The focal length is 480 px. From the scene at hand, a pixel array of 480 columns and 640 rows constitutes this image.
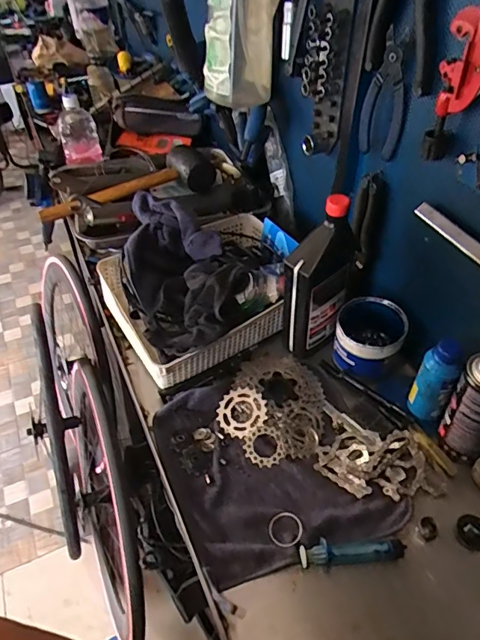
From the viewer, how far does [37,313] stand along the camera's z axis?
1.22 metres

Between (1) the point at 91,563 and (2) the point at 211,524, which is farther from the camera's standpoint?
(1) the point at 91,563

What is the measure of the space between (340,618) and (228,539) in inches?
5.84

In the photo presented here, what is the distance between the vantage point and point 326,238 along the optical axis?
0.65 m

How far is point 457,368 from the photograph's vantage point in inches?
23.23

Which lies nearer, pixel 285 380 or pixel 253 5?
pixel 253 5

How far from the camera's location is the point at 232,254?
834 mm

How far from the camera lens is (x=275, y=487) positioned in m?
0.61

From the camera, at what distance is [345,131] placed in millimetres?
726

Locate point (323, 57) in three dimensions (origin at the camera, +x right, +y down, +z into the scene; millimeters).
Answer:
(121, -380, 687)

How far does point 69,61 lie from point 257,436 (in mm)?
1408

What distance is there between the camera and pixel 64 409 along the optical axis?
144.4cm

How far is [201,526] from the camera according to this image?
58.4 cm

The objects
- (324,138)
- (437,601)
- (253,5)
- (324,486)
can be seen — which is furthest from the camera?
(324,138)

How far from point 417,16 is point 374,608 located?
2.165ft

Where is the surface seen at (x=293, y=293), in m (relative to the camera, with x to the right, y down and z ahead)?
(0.076, -0.038, 0.677)

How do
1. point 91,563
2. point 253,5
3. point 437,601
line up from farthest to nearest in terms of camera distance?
point 91,563 > point 437,601 > point 253,5

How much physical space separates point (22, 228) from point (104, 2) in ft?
4.27

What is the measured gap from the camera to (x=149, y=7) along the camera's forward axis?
3.945 ft

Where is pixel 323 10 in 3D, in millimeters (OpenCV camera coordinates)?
(118, -439, 673)

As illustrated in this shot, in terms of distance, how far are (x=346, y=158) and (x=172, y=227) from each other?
30.5cm

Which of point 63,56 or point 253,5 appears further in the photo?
point 63,56

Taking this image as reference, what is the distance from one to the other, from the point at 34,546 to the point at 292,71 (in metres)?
1.39
